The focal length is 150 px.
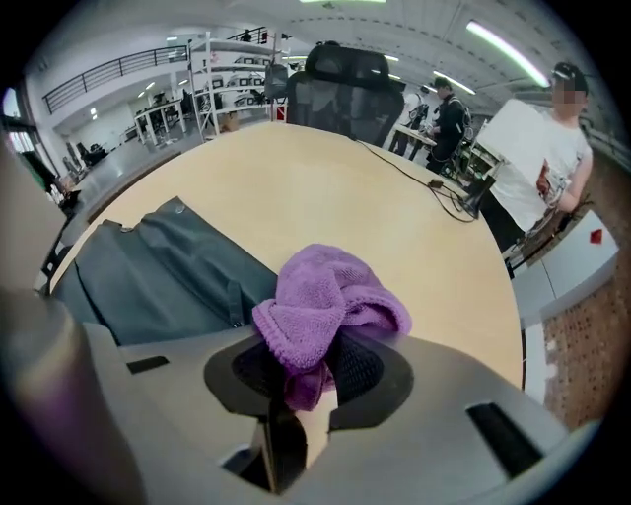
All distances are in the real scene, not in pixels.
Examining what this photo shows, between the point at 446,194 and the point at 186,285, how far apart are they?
62.5 cm

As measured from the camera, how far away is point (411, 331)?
0.132 meters

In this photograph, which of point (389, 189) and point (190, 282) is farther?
point (389, 189)

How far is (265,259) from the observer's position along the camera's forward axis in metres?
0.161

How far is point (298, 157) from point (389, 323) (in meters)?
0.378

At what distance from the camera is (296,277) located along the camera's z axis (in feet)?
0.326

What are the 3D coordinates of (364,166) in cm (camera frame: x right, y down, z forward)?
(13.5, -21.9, 35.2)

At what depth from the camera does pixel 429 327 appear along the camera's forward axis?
13.5 centimetres

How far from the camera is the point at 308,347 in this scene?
0.068 metres

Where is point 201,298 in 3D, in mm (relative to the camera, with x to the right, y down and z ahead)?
(-104, 46, 116)

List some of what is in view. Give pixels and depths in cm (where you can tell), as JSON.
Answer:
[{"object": "cloth", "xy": [325, 296], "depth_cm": 8.5}, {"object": "black office chair", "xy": [345, 84]}, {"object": "backpack", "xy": [158, 276]}]

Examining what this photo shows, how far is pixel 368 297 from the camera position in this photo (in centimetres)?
8.7

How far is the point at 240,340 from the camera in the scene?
0.067m

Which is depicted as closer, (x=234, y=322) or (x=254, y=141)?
(x=234, y=322)

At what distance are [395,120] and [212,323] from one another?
839mm

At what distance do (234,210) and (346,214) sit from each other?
0.170m

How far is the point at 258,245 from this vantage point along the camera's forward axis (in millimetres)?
171
